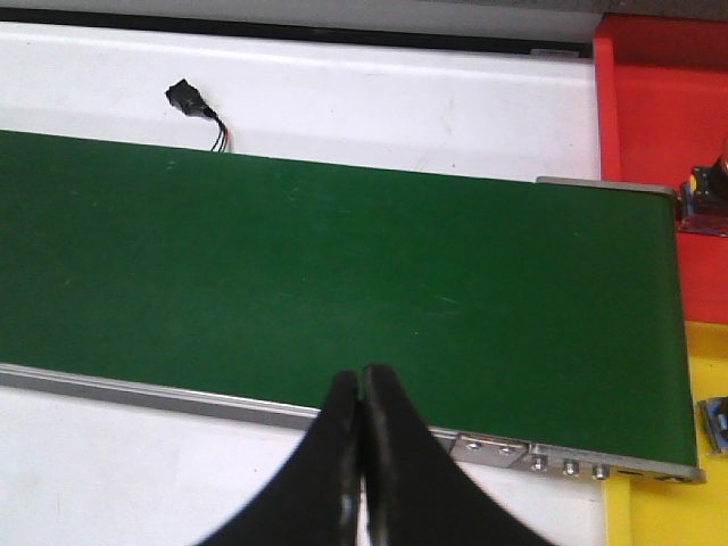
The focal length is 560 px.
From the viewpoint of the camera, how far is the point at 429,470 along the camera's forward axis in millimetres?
76

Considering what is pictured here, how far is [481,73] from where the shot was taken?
0.46 m

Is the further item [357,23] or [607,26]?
[357,23]

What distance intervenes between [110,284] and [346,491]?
0.911 ft

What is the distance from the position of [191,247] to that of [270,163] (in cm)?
7.0

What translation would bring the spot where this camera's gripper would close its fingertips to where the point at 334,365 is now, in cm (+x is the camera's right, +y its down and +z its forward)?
(-1.6, 2.2, 17.1)

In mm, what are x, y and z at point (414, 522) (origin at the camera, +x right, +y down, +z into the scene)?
(6, 30, 64)

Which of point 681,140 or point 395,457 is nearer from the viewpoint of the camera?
point 395,457

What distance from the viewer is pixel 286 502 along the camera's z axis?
0.226ft

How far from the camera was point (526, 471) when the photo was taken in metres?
0.33

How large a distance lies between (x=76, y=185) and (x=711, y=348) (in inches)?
15.66

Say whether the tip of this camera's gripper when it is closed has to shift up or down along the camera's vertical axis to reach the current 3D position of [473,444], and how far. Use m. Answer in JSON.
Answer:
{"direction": "down", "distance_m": 0.057}

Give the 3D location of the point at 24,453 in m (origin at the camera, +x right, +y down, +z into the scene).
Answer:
(-0.204, 0.118, 0.344)

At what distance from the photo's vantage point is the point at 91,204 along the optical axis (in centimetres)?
33.8

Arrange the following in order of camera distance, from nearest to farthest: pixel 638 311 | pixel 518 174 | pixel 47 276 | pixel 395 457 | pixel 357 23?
pixel 395 457 < pixel 638 311 < pixel 47 276 < pixel 518 174 < pixel 357 23

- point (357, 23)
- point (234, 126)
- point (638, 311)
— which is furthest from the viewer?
point (357, 23)

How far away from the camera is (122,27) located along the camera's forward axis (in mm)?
505

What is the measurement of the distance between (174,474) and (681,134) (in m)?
0.42

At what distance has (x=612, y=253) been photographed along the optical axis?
308 mm

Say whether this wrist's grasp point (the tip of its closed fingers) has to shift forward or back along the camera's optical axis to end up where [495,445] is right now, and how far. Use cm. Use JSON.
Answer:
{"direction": "forward", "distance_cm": 15.3}

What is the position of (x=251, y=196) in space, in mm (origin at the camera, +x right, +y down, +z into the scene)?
(-65, -38, 335)

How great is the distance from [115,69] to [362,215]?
0.968 ft

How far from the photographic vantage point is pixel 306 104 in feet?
1.49

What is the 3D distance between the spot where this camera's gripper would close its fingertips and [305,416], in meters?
0.17

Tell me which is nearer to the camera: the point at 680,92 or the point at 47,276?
the point at 47,276

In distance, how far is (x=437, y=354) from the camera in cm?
28.8
